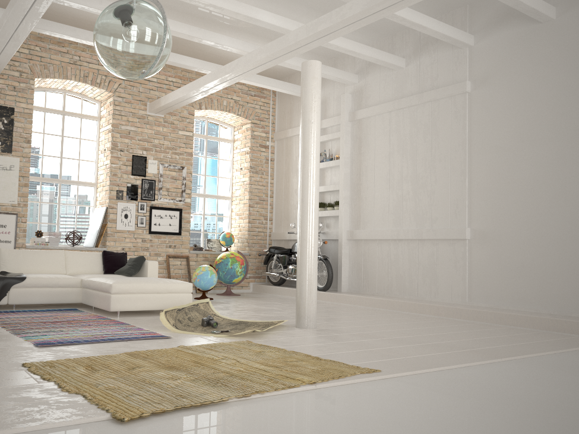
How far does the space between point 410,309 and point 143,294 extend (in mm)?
4139

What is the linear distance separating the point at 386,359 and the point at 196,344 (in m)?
1.62

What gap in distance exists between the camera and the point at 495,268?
317 inches

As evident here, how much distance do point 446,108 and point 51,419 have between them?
7.81 meters

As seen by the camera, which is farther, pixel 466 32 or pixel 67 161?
pixel 67 161

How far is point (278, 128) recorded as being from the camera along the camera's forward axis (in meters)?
12.0

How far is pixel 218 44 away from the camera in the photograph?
8.28m

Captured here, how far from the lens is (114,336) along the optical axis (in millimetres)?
4834

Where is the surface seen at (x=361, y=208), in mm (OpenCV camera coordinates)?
(1305, -163, 9992)

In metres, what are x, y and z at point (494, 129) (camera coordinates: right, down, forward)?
(2.95, -1.27, 8.21)

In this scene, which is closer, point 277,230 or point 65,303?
point 65,303

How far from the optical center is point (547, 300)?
295 inches

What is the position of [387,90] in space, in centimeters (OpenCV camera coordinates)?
(171, -224, 972)

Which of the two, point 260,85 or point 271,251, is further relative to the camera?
point 271,251

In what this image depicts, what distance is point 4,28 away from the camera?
610 centimetres

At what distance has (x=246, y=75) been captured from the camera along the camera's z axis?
26.0 feet

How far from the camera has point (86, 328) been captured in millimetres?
5203

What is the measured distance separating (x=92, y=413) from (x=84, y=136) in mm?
8266

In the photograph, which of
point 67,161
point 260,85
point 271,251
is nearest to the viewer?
point 67,161

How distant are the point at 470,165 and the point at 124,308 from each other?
18.1ft

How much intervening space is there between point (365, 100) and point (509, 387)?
710cm

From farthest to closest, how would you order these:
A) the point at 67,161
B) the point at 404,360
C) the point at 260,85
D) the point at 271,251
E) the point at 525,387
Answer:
1. the point at 271,251
2. the point at 260,85
3. the point at 67,161
4. the point at 404,360
5. the point at 525,387

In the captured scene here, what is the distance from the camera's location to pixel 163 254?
33.1 ft
